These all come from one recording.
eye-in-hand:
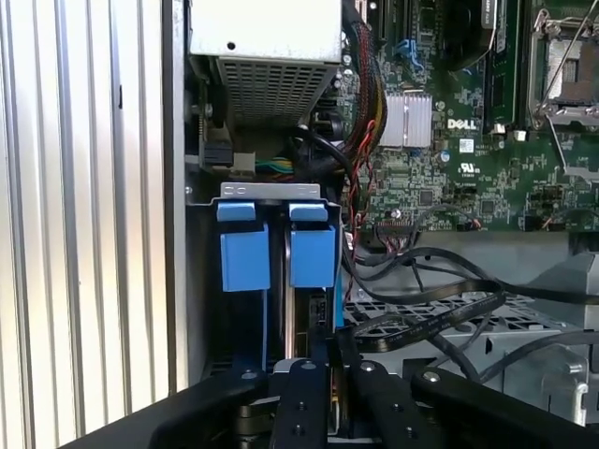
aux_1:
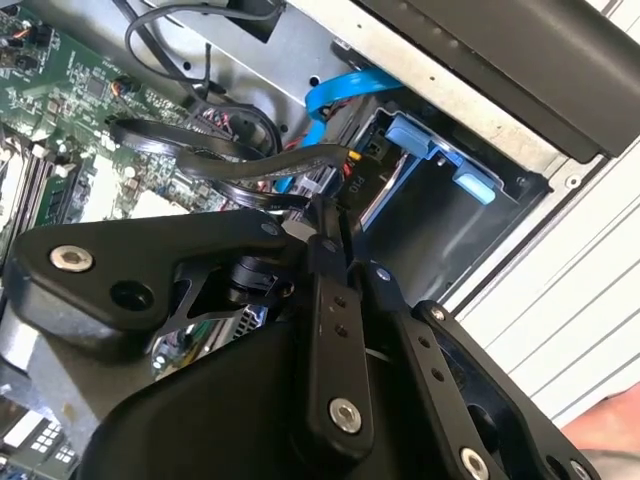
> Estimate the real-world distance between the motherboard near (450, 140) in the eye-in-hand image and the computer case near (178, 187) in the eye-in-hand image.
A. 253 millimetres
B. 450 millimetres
A
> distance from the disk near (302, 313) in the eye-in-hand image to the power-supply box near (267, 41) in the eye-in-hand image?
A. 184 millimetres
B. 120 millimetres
B
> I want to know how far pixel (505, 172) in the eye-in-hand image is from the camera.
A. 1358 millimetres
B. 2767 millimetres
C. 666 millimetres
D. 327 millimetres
D
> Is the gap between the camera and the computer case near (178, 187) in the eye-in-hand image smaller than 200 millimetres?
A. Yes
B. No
A
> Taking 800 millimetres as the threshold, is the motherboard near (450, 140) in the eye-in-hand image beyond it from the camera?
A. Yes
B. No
B
